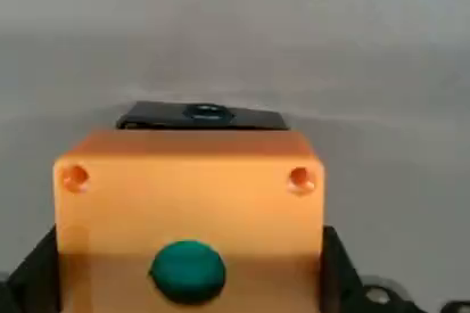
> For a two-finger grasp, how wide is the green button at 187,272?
2.2 cm.
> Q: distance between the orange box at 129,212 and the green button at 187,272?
2.4 cm.
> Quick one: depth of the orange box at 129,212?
12.4 cm.
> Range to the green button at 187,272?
12.6 cm.
